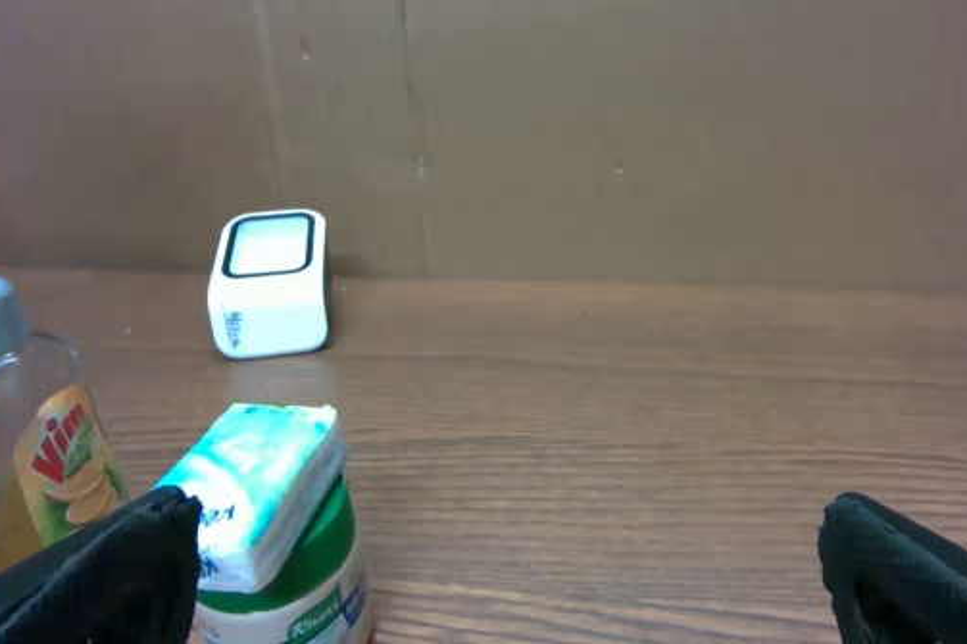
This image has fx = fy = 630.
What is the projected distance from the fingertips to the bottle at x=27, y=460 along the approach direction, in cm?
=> Approx. 13.0 cm.
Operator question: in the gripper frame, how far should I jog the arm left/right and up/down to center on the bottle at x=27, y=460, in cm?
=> Left: 20.6 cm and down: 9.7 cm.
